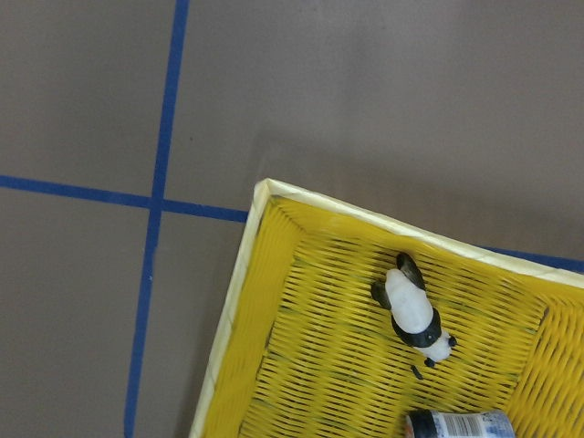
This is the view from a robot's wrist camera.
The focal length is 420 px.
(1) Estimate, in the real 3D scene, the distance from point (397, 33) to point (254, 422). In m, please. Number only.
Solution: 0.343
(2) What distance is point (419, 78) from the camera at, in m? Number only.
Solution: 0.332
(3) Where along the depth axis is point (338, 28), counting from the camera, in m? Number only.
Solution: 0.325
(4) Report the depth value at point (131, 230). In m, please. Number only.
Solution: 0.348
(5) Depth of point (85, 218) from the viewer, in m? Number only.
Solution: 0.345
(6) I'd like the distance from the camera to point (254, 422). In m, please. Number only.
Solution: 0.365
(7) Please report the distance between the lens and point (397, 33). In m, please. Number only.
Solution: 0.326
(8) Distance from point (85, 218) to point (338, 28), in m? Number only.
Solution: 0.253
